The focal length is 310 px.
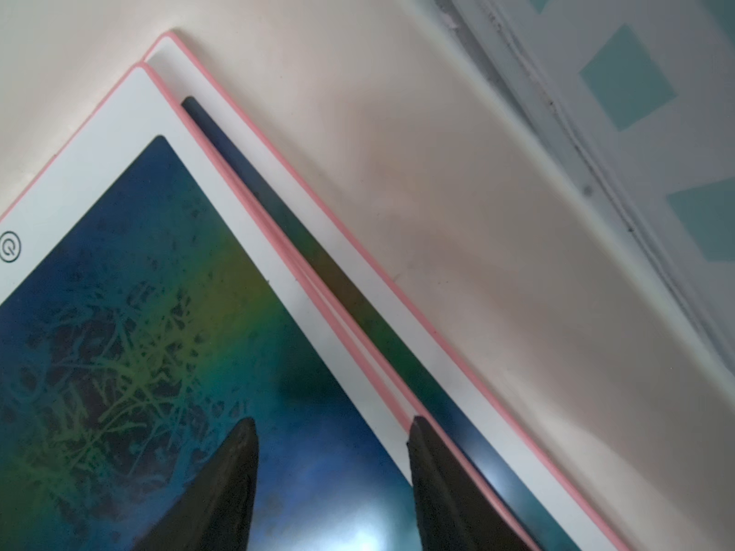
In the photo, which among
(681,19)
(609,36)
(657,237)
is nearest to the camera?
(681,19)

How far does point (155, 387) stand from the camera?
11.8cm

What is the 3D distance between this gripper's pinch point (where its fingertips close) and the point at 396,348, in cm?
4.2

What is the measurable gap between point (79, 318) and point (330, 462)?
0.117 metres

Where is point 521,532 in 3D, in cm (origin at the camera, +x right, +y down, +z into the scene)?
(5.4, 8.6, 12.1)

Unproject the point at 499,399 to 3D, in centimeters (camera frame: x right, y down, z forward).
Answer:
(4.9, 4.4, 12.4)

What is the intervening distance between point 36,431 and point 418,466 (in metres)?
0.158

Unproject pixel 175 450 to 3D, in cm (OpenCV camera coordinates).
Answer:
(-7.9, 6.7, 11.9)

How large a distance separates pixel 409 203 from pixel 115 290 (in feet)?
0.409

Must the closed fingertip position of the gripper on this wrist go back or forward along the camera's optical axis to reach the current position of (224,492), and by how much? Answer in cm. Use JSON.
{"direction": "back", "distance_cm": 2.6}

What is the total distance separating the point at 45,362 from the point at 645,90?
26.0cm

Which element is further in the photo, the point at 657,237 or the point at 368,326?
the point at 657,237

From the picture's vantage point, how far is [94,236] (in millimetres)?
116

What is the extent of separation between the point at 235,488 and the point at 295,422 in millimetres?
45

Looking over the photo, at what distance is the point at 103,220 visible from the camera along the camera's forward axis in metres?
0.117

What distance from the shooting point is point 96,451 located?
11.9 centimetres

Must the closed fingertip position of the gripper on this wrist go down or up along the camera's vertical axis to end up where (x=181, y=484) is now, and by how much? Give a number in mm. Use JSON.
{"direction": "down", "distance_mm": 31}

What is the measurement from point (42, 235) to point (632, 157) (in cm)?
25.8

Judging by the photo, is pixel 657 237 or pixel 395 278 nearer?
pixel 395 278

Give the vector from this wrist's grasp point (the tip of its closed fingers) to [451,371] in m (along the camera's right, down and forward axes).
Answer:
(0.042, -0.014, 0.028)

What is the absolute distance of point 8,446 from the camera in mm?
118

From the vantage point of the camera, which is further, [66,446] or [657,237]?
[657,237]

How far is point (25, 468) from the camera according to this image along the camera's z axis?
0.119 m

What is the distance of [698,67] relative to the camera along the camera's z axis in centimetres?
10.8

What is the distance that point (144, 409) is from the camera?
0.388ft

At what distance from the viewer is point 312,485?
0.121 metres

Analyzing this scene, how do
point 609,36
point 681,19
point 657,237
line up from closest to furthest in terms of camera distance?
1. point 681,19
2. point 609,36
3. point 657,237
